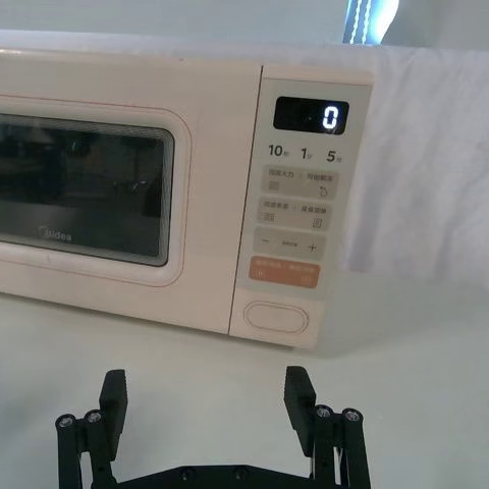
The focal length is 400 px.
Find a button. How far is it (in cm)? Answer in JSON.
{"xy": [281, 318], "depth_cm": 36.3}
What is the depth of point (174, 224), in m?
0.356
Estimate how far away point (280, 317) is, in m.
0.363
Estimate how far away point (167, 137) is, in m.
0.328
